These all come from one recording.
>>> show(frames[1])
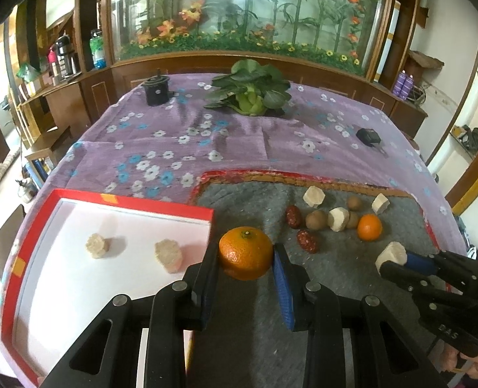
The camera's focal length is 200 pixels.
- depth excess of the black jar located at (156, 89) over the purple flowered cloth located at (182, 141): 69 mm
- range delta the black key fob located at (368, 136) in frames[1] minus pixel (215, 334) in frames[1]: 224 mm
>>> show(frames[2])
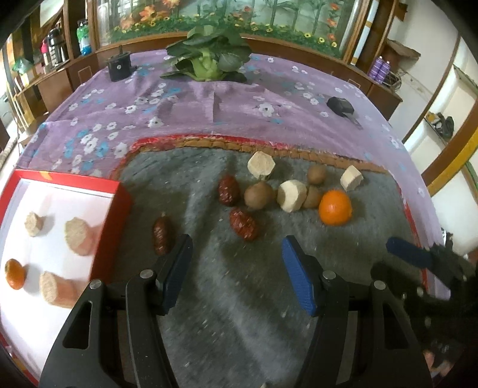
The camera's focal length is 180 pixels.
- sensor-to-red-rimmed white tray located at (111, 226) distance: 114 mm
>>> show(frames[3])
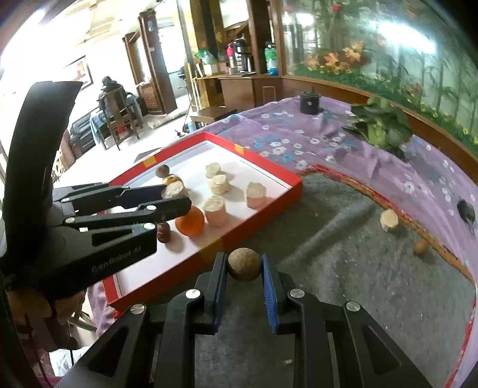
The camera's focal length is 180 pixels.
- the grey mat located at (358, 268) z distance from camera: 161 mm
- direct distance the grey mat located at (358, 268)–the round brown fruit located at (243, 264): 139 mm
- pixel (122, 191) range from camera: 144 mm
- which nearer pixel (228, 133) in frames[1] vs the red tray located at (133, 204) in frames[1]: the red tray located at (133, 204) in frames[1]
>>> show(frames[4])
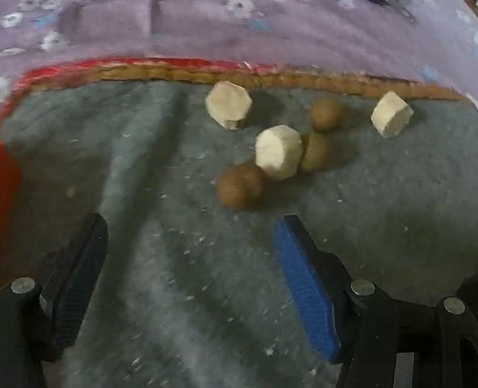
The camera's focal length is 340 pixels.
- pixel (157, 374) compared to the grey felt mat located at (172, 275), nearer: pixel (157, 374)
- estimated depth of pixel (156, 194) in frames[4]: 171 mm
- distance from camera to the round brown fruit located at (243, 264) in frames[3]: 106 mm
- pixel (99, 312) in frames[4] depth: 138 mm
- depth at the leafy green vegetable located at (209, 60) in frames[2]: 256 mm
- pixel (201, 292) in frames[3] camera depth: 78 mm
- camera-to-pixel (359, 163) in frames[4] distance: 203 mm
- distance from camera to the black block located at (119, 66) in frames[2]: 276 mm
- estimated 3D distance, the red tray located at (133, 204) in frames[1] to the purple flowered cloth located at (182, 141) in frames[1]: 155 mm
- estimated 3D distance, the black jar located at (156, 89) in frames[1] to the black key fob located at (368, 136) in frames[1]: 491 mm
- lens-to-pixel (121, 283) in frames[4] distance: 147 mm
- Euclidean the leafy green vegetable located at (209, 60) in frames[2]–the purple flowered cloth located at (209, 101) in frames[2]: 94 mm
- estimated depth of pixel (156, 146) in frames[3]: 2140 mm
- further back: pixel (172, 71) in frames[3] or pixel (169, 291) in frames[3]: pixel (172, 71) in frames[3]
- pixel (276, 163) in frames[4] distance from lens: 174 mm
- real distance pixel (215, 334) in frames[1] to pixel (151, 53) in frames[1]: 1419 mm
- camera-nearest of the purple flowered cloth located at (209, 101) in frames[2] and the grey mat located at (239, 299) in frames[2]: the grey mat
